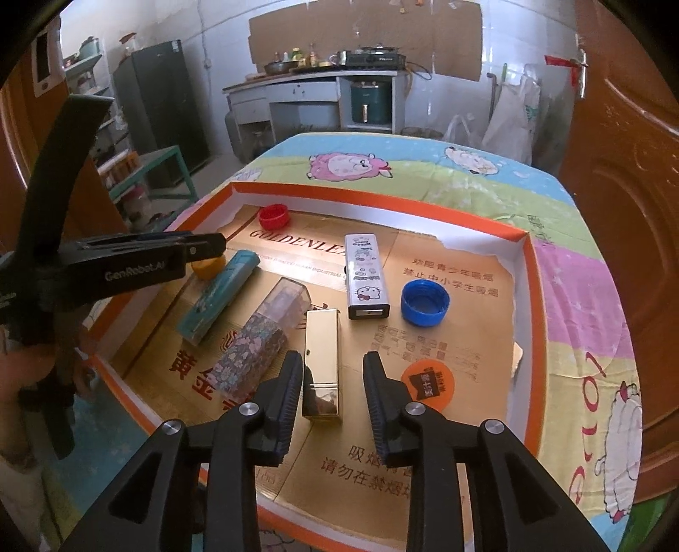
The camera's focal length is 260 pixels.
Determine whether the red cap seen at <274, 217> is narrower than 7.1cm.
Yes
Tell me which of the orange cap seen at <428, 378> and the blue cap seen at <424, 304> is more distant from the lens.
The blue cap
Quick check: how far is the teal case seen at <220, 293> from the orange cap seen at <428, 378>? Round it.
15cm
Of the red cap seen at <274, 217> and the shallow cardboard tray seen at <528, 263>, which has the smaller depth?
The shallow cardboard tray
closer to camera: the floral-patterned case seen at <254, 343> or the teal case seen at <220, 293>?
The floral-patterned case
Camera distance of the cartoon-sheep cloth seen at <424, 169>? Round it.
31cm
